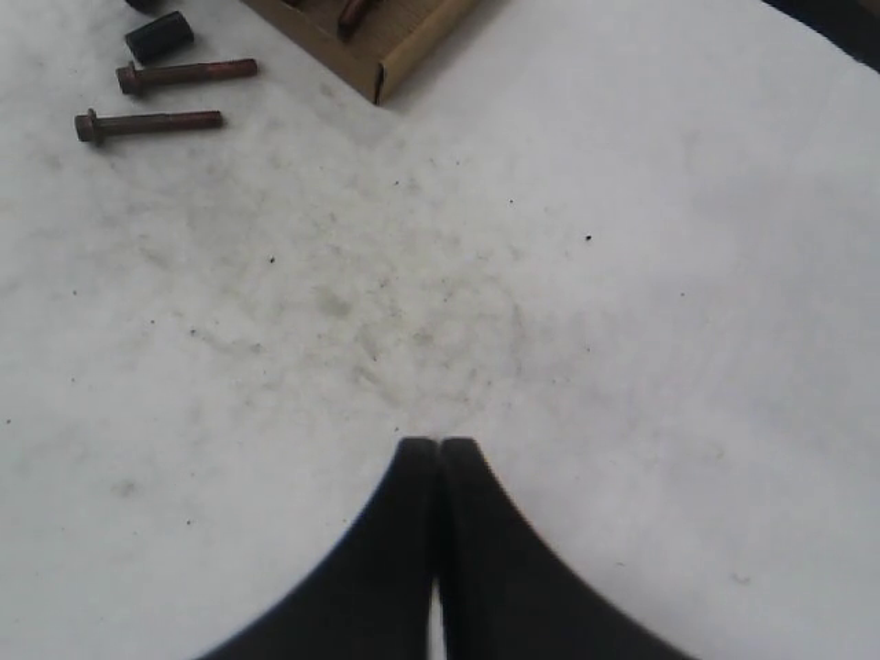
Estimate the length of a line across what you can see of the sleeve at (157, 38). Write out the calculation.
Physical size ≈ 3.4 cm
Endpoints: (132, 52), (187, 24)
Size in the image = sqrt((187 - 132)^2 + (52 - 24)^2) = 62 px
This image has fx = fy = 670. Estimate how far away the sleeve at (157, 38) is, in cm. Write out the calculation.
Depth = focal length * physical size / size in the image = 670 * 3.4 / 62 = 36.7 cm
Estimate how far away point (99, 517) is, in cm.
32.4
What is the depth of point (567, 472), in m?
0.361
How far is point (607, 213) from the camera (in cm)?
40.4
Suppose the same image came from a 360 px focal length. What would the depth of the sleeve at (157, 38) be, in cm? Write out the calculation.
Depth = focal length * physical size / size in the image = 360 * 3.4 / 62 = 19.7 cm
